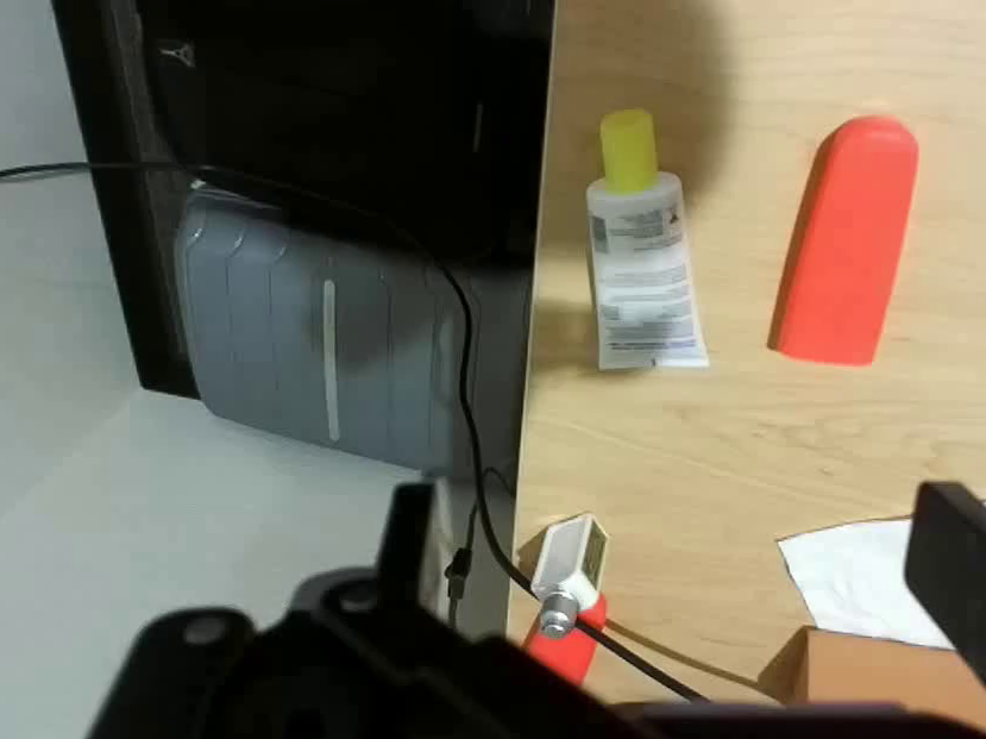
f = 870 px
(1) Width of the tube at <644, 267> please. Use m. Leave out the unit.
Solution: 0.042
(2) How much distance separates the camera from the tube at <644, 267>? Use m. Leave out the unit.
Solution: 0.385
